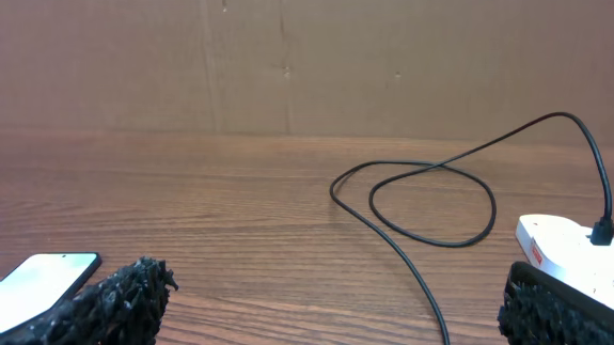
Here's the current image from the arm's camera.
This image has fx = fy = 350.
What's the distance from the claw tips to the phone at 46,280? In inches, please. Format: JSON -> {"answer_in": 14.5}
